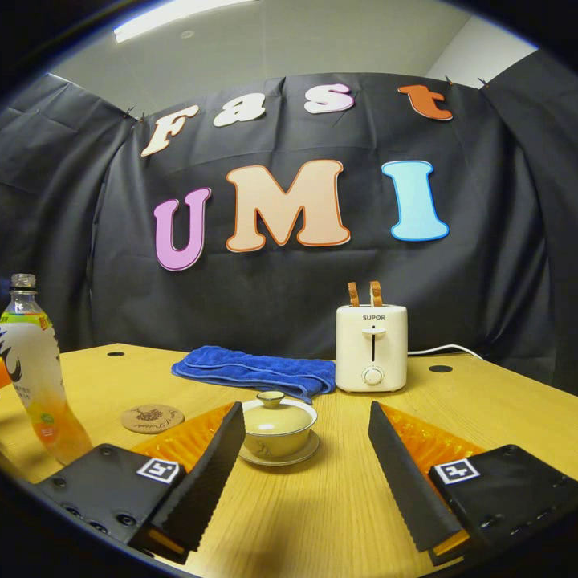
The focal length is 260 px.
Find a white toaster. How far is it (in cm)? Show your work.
Pixel: (369, 326)
Opposite edges: (335, 348), (406, 348)
Span in the image = 406 - 335 = 71 px
Actual span ~ 12.2 cm
Depth = focal length * actual span / span in the image = 260 * 12.2 / 71 = 44.7 cm
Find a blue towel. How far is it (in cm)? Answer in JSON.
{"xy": [301, 378], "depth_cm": 43.7}
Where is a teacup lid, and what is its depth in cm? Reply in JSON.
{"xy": [276, 418], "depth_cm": 20.8}
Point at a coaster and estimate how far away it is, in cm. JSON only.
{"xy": [148, 418], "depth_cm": 26.1}
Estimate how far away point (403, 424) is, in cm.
11.3
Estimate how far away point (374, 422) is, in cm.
13.4
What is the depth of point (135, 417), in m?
0.255
